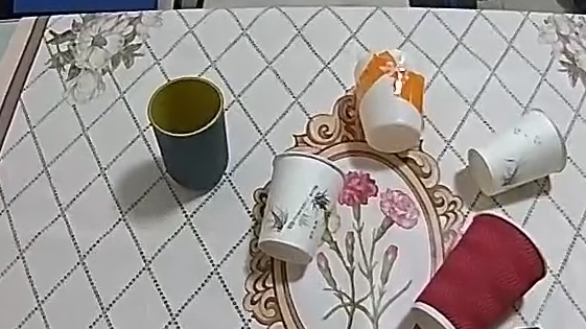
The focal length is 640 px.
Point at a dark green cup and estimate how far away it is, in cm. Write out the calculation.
Position in the image: (188, 133)
Opposite edges: (183, 77), (192, 192)
Size in the image = √((192 − 183)² + (192 − 77)²) = 115 px
Physical size ≈ 11.9 cm
Depth = focal length × physical size ÷ size in the image = 640 × 11.9 ÷ 115 = 66.2 cm
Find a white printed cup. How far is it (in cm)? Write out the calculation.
Position in the image: (298, 209)
Opposite edges: (282, 262), (313, 157)
Size in the image = √((313 − 282)² + (262 − 157)²) = 109 px
Physical size ≈ 10.1 cm
Depth = focal length × physical size ÷ size in the image = 640 × 10.1 ÷ 109 = 59.3 cm
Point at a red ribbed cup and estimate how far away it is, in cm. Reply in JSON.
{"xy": [481, 282], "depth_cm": 50.8}
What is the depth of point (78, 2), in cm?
121.5
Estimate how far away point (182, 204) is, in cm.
65.9
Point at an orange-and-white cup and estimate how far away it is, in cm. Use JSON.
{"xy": [392, 99], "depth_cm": 63.2}
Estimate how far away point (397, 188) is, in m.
0.647
